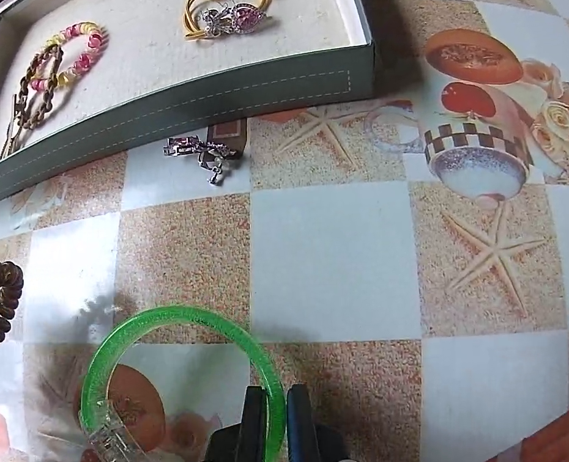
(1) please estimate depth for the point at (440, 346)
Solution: 12.8 centimeters
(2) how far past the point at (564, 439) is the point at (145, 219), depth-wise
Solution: 6.4 centimeters
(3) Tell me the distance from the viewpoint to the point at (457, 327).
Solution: 12.9 centimeters
